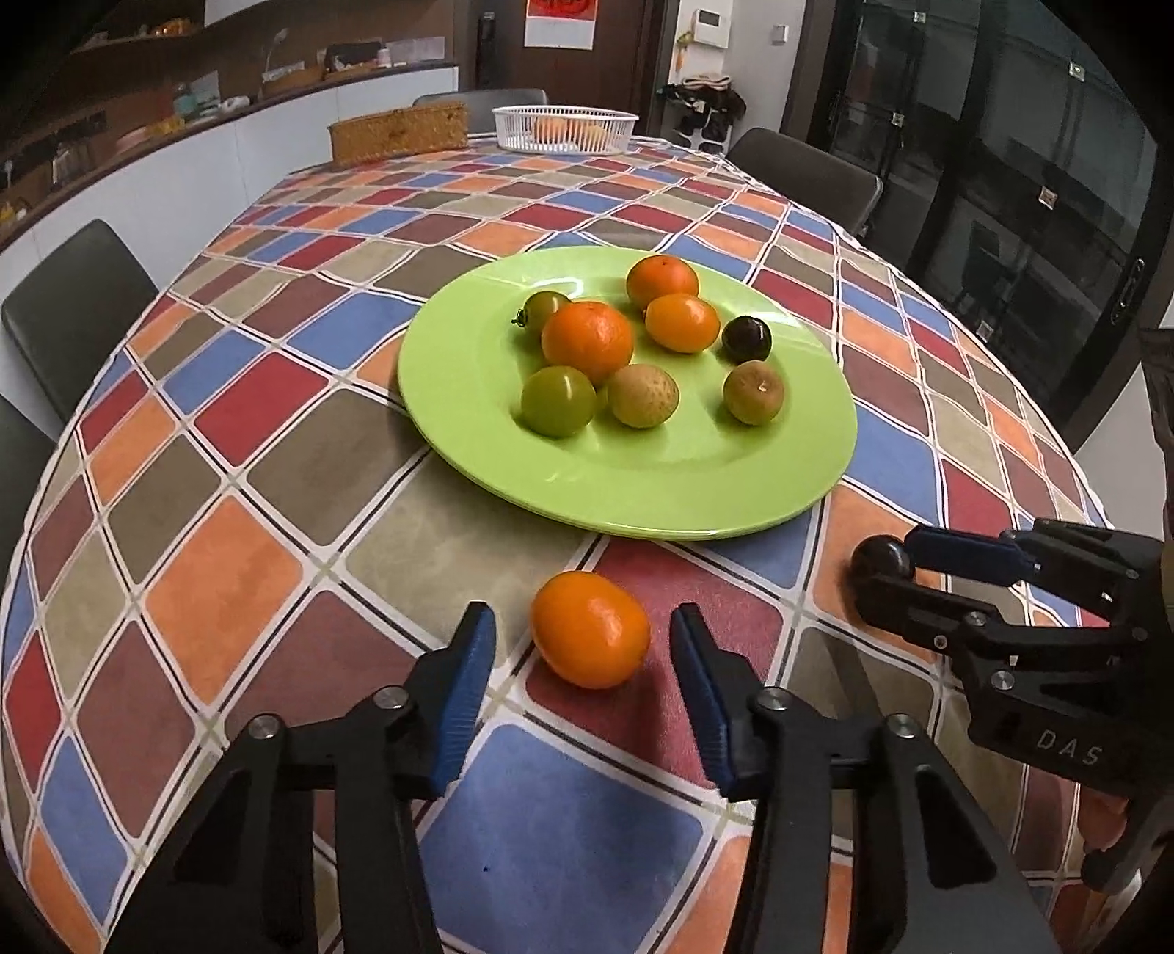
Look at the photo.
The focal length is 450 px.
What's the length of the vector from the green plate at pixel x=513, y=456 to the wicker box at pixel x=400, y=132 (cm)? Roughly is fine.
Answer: roughly 80 cm
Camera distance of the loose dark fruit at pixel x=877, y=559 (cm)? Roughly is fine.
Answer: roughly 14 cm
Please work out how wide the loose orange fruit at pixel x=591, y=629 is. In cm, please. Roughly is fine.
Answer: roughly 3 cm
